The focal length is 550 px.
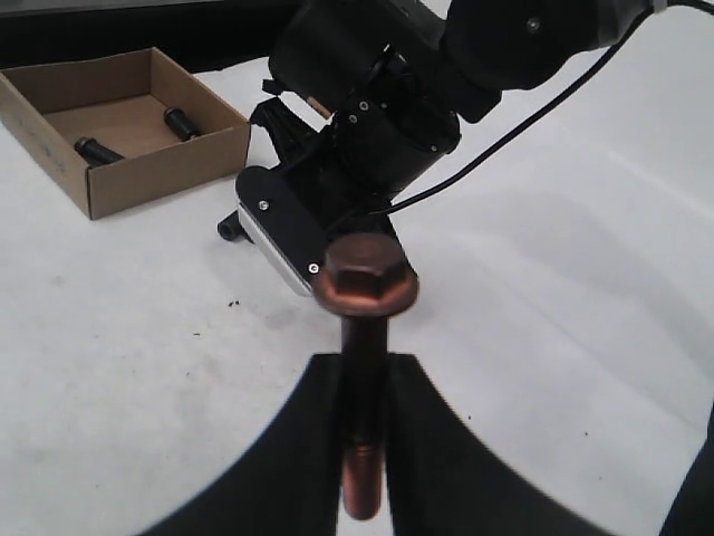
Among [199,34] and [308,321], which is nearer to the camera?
[308,321]

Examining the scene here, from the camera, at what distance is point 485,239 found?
528mm

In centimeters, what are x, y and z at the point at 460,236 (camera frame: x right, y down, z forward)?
(9.7, -0.8, 52.1)

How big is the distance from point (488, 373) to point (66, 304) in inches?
11.57

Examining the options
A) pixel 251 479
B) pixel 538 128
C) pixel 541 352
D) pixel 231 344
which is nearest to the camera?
pixel 251 479

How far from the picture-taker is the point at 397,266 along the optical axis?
97 millimetres

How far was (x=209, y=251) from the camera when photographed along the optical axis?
42.7 centimetres

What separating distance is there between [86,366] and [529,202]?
0.45 metres

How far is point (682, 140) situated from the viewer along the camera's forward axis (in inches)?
26.16

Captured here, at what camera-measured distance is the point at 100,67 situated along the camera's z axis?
51.7cm

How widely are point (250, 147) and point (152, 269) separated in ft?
0.62

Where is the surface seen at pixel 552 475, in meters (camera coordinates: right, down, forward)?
(0.125, 0.148, 0.357)

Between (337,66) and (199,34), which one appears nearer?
(337,66)

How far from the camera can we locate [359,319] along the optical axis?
0.322 feet

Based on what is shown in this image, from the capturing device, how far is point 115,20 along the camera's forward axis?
583mm

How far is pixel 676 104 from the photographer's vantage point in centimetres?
65.3

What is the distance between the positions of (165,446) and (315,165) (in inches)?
6.99

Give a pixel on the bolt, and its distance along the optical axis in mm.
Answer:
(363, 370), 104 mm
